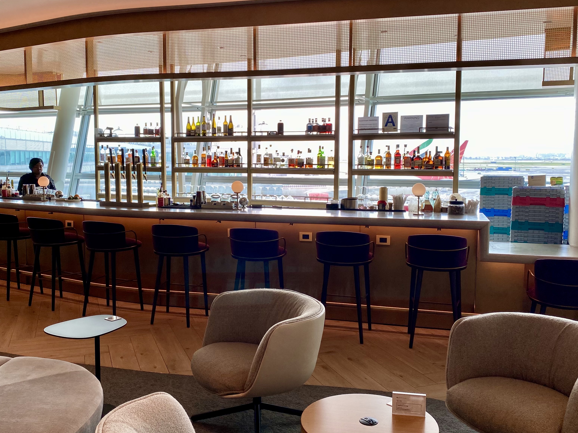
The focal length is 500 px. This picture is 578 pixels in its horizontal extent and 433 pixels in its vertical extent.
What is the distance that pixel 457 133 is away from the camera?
603cm

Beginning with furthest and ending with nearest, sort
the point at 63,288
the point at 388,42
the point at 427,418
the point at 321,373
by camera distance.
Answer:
the point at 63,288, the point at 388,42, the point at 321,373, the point at 427,418

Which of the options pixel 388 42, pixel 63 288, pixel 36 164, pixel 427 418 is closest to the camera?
pixel 427 418

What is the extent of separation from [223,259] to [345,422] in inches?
133

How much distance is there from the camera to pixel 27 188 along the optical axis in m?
7.12

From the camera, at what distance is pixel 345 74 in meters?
5.65

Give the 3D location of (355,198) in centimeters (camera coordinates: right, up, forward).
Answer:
(77, 21, 581)

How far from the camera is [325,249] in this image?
4606 millimetres

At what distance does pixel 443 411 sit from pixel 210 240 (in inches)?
119

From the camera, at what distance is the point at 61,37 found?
594cm

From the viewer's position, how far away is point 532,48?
4.62 metres

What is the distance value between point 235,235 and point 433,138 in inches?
112

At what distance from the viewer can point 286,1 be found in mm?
5208

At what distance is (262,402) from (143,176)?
428cm

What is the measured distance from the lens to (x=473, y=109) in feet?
27.9

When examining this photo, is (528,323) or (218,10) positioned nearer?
(528,323)

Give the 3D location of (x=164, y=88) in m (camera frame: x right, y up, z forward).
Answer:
(-1.93, 1.97, 7.58)

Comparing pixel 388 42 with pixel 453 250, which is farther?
pixel 388 42

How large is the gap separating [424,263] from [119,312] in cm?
326

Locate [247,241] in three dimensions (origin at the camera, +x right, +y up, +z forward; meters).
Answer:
(-0.40, -0.24, 4.72)

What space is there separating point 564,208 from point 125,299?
5.11 m

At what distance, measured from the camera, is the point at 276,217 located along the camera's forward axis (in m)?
5.04
